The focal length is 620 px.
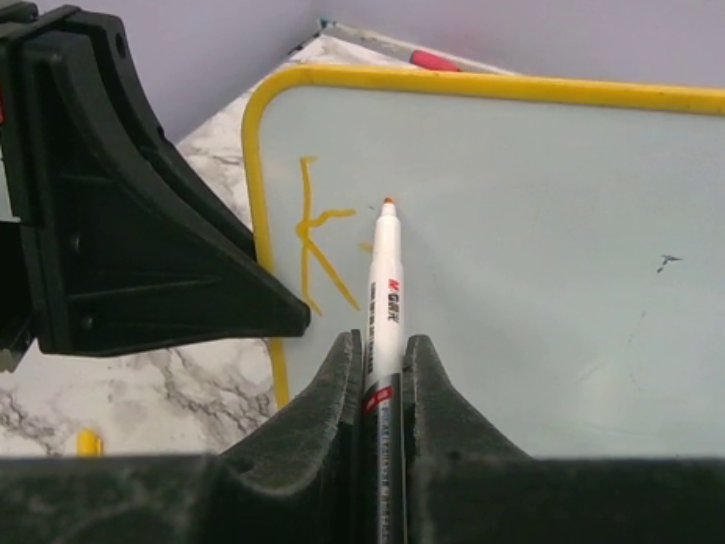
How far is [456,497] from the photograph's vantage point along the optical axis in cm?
3.3

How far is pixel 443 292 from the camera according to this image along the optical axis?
0.21 metres

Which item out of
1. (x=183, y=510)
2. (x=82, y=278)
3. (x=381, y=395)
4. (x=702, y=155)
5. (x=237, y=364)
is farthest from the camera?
(x=237, y=364)

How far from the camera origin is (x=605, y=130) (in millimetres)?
164

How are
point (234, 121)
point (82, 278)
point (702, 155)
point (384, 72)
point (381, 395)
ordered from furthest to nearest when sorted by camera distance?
point (234, 121) > point (82, 278) > point (384, 72) > point (702, 155) > point (381, 395)

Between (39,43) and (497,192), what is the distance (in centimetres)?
13.1

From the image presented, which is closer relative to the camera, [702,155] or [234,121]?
[702,155]

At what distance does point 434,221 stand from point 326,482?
0.450 ft

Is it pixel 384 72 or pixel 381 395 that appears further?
pixel 384 72

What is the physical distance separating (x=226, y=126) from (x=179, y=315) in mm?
444

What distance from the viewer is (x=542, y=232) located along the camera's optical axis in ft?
0.61

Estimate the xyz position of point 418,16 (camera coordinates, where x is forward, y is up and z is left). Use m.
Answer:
(0.651, 0.273, -0.061)

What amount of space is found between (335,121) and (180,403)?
30.6 cm

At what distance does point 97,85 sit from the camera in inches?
7.08

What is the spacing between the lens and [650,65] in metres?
0.51

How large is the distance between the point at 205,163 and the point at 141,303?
0.40 m

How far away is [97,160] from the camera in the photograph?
0.18 metres

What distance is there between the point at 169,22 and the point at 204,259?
0.48m

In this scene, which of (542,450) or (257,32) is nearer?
(542,450)

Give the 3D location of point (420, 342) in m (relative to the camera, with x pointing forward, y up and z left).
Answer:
(0.136, -0.016, -0.013)

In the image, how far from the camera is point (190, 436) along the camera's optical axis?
1.387 ft

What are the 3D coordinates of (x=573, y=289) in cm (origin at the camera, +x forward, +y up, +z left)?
(18.9, -0.5, -6.7)

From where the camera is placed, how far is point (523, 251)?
19.0 centimetres
